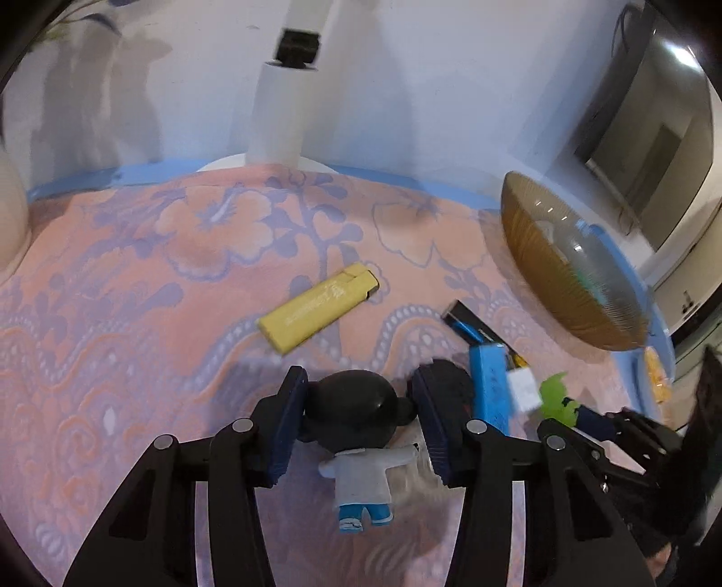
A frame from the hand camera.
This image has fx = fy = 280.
What's the depth to the spot at (x=506, y=294)? Answer in cm.
about 23.8cm
How far apart are the spot at (x=506, y=294) and the spot at (x=462, y=317) in real space, point to point? Answer in cm.
about 8.6cm
Tell me the distance from the viewpoint to the spot at (x=462, y=317). Answer in cm.
about 18.9cm
Estimate the distance between the camera and the spot at (x=215, y=141). Answer in cm.
about 23.7cm
Less than 7cm from the camera: is that where the spot at (x=152, y=290) is? (Y/N)
N
Can you tell if the spot at (x=459, y=477) is more than 14cm away from the camera? (Y/N)
N
What's the depth of the spot at (x=280, y=308) in this frame? Answer in cm.
about 14.9cm
What's the depth to the spot at (x=350, y=269)? Answer in cm.
about 17.9cm
